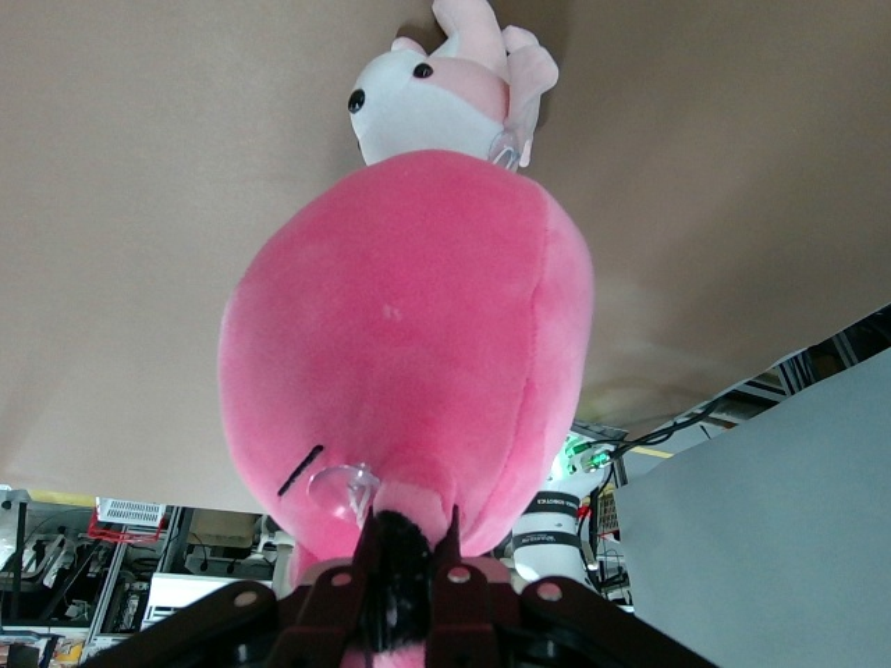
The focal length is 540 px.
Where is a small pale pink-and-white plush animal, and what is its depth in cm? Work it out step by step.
Pixel: (432, 96)
Edges: (356, 80), (553, 87)
Size in pixels = sqrt((553 - 356)**2 + (87 - 80)**2) = 197 px
True size ~ 11.5 cm
Distance = focal length * true size / size in pixels = 540 * 11.5 / 197 = 31.5 cm
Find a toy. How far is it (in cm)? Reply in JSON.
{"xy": [404, 319], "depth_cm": 16.3}
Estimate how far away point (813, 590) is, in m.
1.228
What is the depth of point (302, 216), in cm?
18.8
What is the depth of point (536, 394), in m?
0.161
